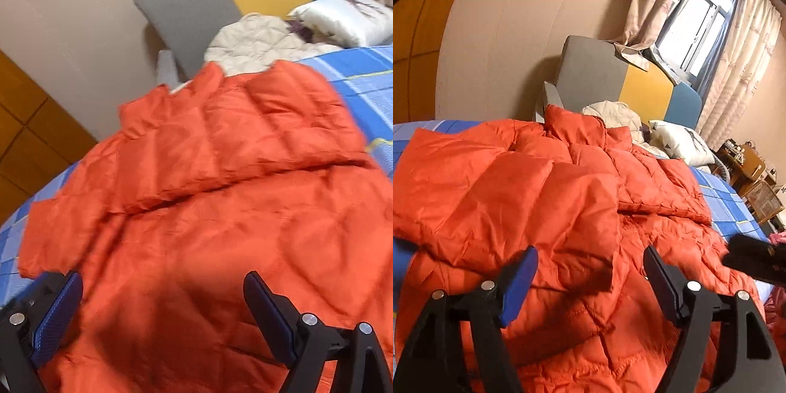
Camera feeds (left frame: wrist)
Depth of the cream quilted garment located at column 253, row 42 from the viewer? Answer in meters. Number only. 0.678
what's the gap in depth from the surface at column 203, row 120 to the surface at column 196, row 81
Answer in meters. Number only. 0.094
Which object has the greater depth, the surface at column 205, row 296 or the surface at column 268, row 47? surface at column 268, row 47
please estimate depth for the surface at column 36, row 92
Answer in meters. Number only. 1.149
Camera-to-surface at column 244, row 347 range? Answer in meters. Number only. 0.129
